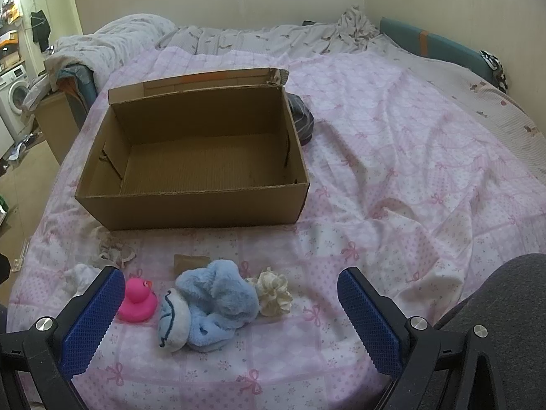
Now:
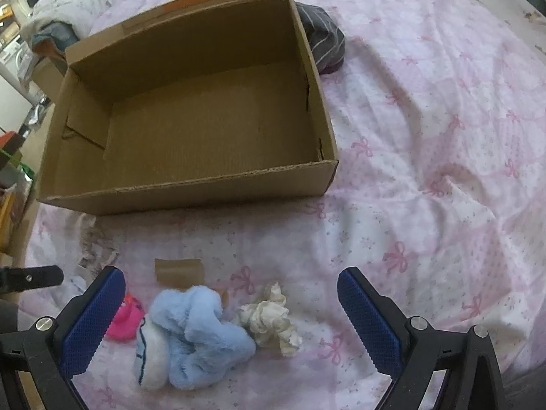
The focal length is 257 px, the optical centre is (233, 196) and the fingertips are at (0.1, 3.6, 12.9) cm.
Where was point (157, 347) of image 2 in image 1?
[182, 309]
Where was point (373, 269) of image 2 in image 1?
[335, 259]
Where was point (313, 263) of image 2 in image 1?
[293, 256]
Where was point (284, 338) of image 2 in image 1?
[283, 293]
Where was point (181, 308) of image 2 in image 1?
[207, 273]
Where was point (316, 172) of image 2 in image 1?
[295, 193]
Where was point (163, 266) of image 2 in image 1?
[183, 258]
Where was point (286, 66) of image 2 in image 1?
[271, 136]
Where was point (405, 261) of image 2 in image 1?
[357, 253]
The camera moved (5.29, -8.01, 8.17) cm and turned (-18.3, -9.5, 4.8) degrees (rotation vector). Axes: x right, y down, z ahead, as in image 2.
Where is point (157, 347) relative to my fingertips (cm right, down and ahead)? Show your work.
Match in image 1: (182, 309)
Lens distortion: too large to triangulate
Depth: about 15.7 cm
Right of the camera: about -5.5 cm
Down from the camera: about 10.9 cm
From the fingertips = (right, down, depth) - fingertips = (-5.5, 10.9, 15.7) - (0.1, 3.6, 12.9) = (-5.6, 7.3, 2.8) cm
Between the fingers? no
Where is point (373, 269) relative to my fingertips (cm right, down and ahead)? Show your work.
Match in image 1: (335, 259)
Lens distortion: noticeable, but triangulation still works here
Without the rotation = (335, 259) rotated by (18.3, 9.5, -4.8) degrees = (387, 166)
Parallax in y = 166 - 269 = -103 px
Pixels from centre = 166 - 196 = -30 px
Depth = (focal length * move down - pixels from centre * move ahead) / parallax = (257 * (-8.01) - (-30) * 8.17) / (-103) = (-2058.57 - (-245.1)) / (-103) = -1813.47 / (-103) = 17.6 cm
Right of the camera: about 11.2 cm
Down from the camera: about 5.8 cm
From the fingertips = (right, down, depth) - fingertips = (11.2, 5.8, 17.6) - (0.1, 3.6, 12.9) = (11.1, 2.2, 4.7) cm
Between the fingers? no
